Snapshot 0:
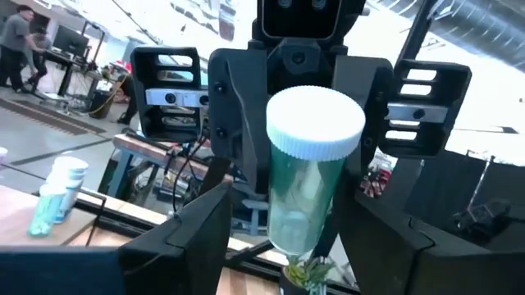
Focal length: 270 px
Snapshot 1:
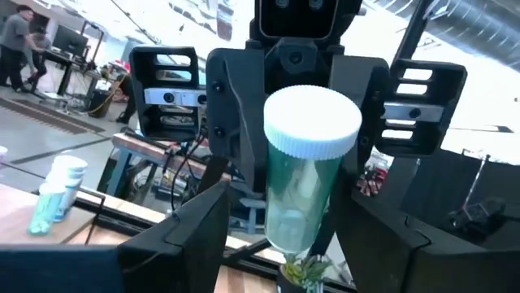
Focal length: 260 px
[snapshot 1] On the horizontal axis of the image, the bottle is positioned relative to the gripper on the left.
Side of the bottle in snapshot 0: left.
